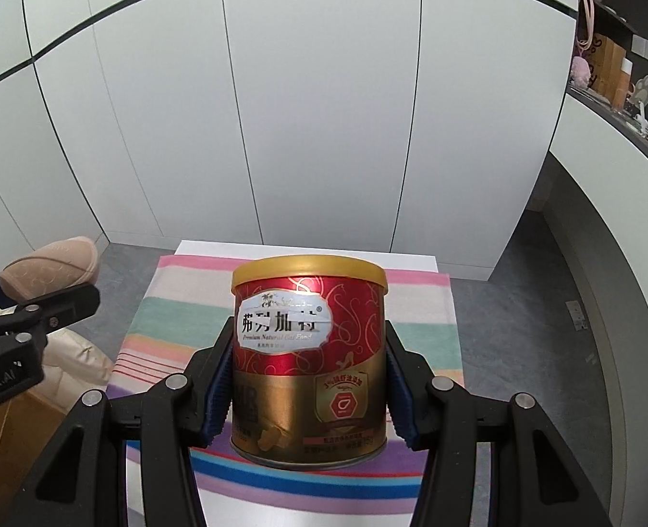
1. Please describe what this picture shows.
A black gripper holds a red and gold can above a surface covered with a striped cloth, with white cabinet panels and a grey floor behind it.
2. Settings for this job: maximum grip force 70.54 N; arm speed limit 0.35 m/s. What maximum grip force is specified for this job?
The maximum grip force is specified as 70.54 N.
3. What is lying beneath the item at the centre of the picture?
A multicoloured striped cloth.
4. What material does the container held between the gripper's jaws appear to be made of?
The container appears to be made of metal.
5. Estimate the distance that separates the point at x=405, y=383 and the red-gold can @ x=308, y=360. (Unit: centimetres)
about 3.0 cm
